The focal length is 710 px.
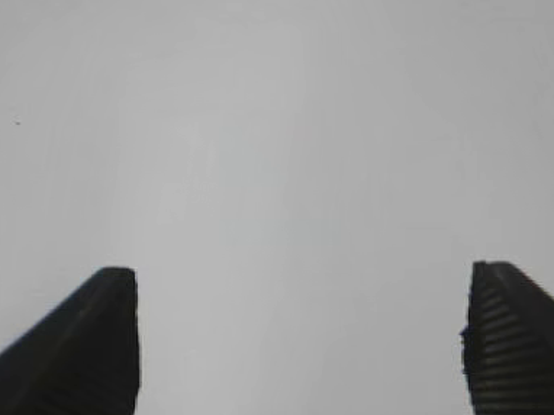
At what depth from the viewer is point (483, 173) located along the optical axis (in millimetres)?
433

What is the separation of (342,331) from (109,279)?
10.76 inches

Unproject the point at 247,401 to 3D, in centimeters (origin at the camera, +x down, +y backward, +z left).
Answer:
(9.3, -35.1, 1.4)

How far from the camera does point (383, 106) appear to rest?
45.8 cm

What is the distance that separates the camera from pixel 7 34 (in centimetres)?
47.4

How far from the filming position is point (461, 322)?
37.9cm

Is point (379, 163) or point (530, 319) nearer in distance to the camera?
point (530, 319)

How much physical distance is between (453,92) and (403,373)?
200 millimetres

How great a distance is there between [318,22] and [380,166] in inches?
5.06

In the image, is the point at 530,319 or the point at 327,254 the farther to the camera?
the point at 327,254

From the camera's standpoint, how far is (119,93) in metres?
0.451

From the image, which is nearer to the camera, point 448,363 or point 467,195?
point 448,363

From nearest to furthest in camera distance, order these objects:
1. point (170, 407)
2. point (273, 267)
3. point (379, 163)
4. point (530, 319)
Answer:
point (530, 319) → point (170, 407) → point (273, 267) → point (379, 163)

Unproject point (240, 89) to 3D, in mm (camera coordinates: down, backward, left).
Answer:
(-77, -459, 24)

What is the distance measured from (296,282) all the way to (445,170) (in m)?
0.122

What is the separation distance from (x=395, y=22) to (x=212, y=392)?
0.957 feet

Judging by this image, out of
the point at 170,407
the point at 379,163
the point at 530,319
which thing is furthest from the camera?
the point at 379,163

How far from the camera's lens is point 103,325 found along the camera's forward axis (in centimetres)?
10.1

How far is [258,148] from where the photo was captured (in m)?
0.433

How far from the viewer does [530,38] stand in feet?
1.649

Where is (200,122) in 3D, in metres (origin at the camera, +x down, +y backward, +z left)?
(-0.053, -0.442, 0.047)

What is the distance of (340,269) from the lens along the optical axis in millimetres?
392

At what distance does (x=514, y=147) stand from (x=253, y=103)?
16.9cm
